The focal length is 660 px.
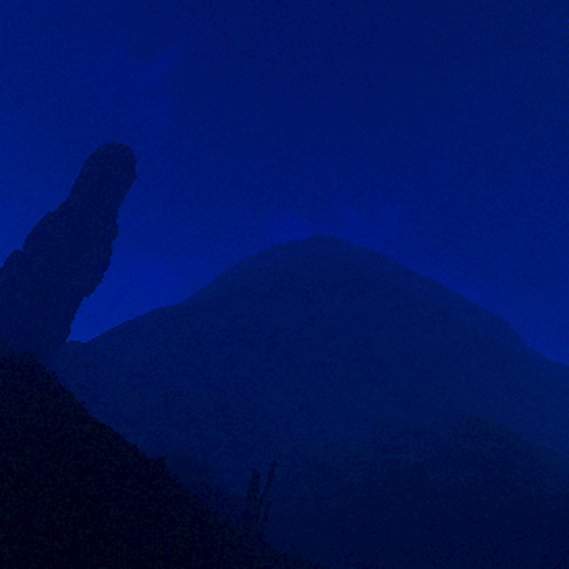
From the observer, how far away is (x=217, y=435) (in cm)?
7295

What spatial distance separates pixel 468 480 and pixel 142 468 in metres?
31.9

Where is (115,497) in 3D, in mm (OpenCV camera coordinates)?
(-7811, 9532, 30925)

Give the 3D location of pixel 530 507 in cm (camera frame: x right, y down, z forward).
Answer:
(1736, 1582, 5389)

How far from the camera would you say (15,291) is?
64795 mm

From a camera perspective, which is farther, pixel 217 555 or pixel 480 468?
pixel 480 468

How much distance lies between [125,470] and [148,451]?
37.7 meters

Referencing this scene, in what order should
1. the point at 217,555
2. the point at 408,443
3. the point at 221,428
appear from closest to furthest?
the point at 217,555
the point at 408,443
the point at 221,428

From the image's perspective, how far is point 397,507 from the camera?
182 ft

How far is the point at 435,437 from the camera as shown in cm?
6869

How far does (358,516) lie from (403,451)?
14156 millimetres

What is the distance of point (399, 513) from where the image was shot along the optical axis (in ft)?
180

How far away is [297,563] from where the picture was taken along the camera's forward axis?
40.7m

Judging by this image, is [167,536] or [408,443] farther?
[408,443]

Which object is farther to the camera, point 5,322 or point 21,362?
point 5,322

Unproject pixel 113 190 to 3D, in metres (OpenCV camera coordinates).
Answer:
(-19.56, -10.57, 72.81)

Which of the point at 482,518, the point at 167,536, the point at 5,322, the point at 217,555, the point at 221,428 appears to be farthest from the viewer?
the point at 221,428

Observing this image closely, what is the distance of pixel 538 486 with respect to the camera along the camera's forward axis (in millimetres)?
61915

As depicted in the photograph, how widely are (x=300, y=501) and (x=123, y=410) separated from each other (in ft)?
82.1

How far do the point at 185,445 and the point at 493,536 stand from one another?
3095cm

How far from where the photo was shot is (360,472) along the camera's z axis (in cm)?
6076

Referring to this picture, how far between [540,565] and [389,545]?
32.0ft

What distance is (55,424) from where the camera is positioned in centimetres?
3267
